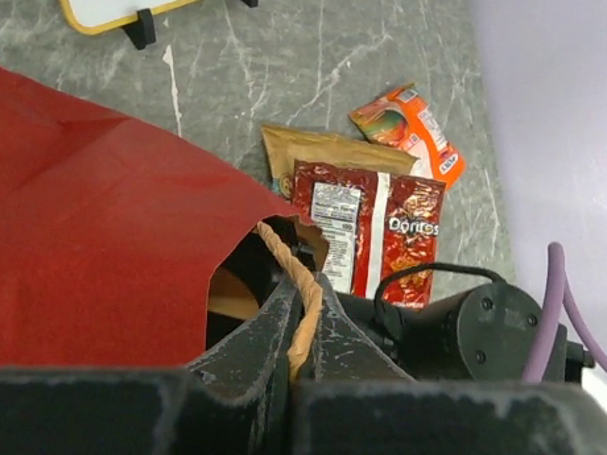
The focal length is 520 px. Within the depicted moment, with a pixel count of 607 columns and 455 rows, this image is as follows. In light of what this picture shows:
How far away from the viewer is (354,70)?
69.8 cm

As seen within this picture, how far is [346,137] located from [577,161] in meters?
0.462

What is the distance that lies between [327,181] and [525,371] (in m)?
0.344

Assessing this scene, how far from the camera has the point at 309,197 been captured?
0.557 metres

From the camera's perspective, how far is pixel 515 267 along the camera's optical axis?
0.934m

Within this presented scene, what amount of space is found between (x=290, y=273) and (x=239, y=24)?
0.514 metres

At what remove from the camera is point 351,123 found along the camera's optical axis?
2.232 feet

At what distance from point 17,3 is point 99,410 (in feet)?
1.685

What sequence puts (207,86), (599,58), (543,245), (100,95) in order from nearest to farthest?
(100,95)
(207,86)
(599,58)
(543,245)

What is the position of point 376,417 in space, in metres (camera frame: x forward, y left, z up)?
(0.033, -0.005, -0.012)

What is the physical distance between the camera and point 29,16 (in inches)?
17.71

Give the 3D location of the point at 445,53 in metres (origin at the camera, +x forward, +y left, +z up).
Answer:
(0.847, -0.238, 0.292)

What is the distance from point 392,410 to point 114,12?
50.4 centimetres

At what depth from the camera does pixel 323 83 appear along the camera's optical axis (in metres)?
0.660

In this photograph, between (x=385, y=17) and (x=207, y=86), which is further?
(x=385, y=17)

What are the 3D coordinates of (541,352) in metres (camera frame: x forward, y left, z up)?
(0.252, -0.119, -0.063)

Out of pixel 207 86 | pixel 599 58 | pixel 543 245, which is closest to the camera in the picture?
pixel 207 86

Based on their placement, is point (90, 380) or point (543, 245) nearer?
point (90, 380)

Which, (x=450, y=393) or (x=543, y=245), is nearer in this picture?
(x=450, y=393)

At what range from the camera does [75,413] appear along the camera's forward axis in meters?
0.034

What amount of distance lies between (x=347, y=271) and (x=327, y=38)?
320 mm

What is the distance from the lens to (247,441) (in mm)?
51

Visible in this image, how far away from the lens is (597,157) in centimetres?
81.1
